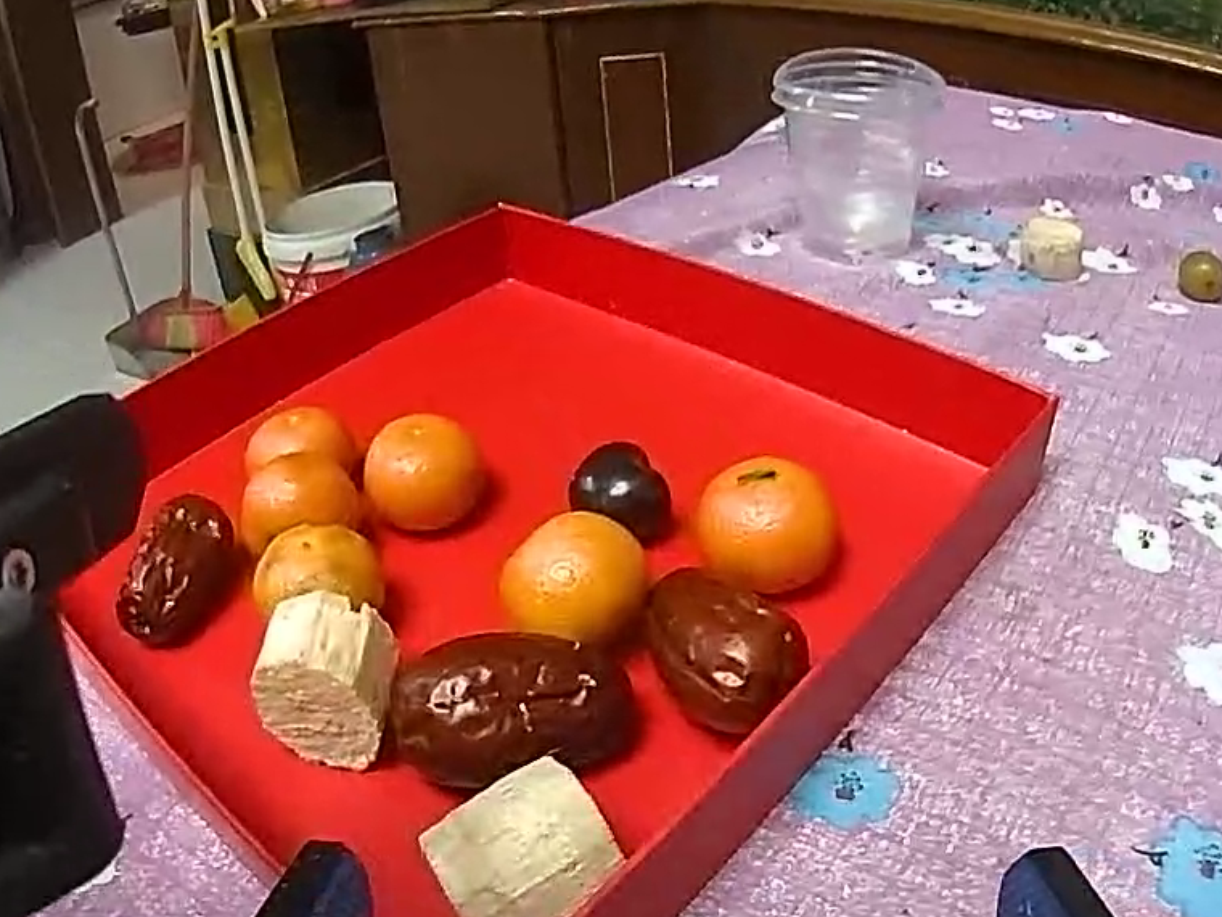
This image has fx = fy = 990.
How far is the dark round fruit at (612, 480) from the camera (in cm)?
26.9
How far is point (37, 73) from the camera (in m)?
2.583
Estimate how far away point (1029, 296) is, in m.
0.396
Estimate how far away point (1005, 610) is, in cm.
25.4
